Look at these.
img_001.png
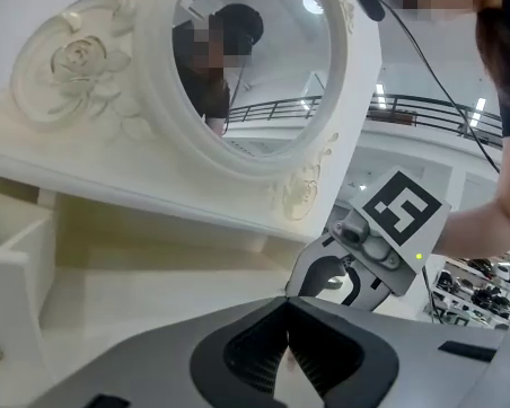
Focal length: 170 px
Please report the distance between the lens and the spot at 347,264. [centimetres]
roughly 15.2 cm
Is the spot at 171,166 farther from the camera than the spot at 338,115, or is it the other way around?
the spot at 338,115
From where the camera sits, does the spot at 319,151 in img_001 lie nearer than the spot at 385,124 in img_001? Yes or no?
yes
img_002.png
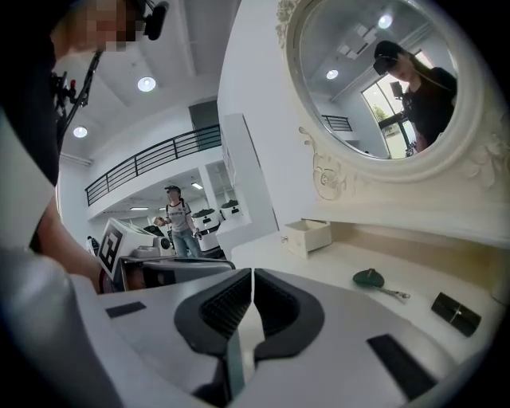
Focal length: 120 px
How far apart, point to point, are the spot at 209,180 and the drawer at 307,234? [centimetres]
roughly 323.3 cm
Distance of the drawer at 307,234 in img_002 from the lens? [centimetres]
roughly 29.5 cm
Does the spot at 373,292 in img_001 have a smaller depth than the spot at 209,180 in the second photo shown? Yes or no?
yes
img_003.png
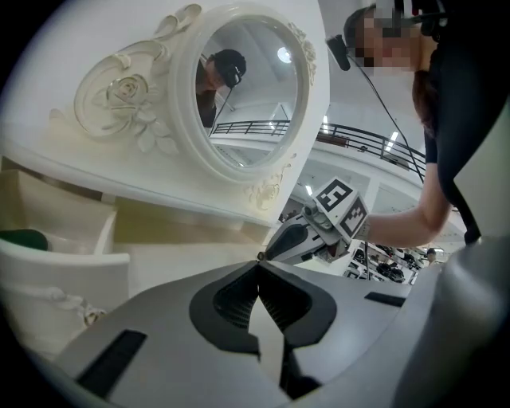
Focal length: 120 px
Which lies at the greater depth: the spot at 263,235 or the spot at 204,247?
the spot at 263,235
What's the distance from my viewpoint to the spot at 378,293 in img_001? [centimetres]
roughly 12.0 cm
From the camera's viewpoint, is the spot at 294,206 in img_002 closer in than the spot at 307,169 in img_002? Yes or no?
no
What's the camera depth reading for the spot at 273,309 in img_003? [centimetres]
roughly 8.1 cm
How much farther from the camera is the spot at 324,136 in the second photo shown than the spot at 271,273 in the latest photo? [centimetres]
23.5 cm
